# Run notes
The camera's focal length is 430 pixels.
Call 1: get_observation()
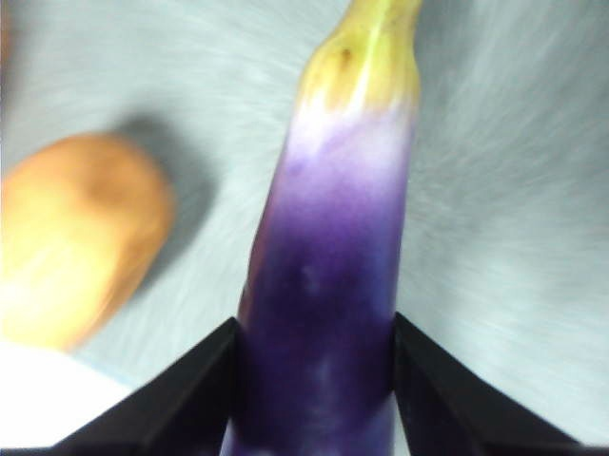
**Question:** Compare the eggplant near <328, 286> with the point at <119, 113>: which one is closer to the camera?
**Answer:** eggplant near <328, 286>

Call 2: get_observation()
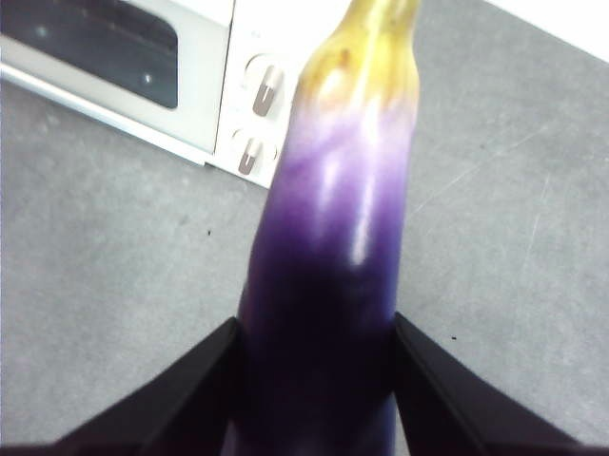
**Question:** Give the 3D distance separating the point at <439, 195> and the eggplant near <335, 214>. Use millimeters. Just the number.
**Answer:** 412

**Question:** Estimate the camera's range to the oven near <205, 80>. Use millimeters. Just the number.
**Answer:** 301

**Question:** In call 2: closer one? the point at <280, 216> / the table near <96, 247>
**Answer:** point at <280, 216>

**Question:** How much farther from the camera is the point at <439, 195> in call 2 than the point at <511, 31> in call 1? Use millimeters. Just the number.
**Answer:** 339

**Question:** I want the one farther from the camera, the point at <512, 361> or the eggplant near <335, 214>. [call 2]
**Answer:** point at <512, 361>

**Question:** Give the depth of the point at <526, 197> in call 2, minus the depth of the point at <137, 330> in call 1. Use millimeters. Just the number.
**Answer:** 323

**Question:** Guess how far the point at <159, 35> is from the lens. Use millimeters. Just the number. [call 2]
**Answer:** 280

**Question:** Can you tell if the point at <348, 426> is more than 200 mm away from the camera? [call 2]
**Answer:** no

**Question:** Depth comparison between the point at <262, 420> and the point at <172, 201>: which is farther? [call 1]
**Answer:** point at <172, 201>

